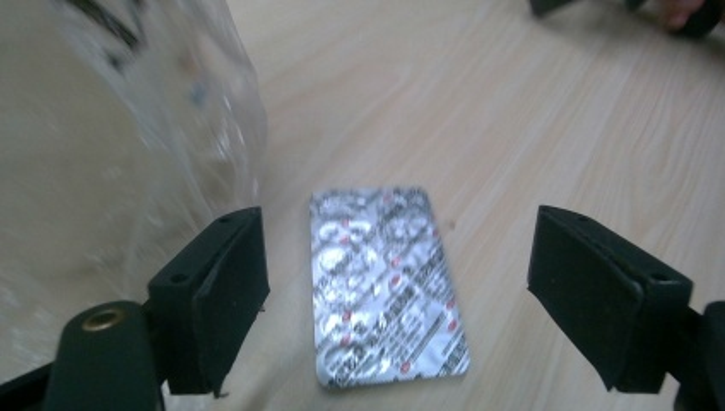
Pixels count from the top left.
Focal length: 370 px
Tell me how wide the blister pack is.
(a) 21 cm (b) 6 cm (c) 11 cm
(b) 6 cm
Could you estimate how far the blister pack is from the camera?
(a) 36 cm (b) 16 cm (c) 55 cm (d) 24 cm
(b) 16 cm
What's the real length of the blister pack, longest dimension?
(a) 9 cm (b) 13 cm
(a) 9 cm
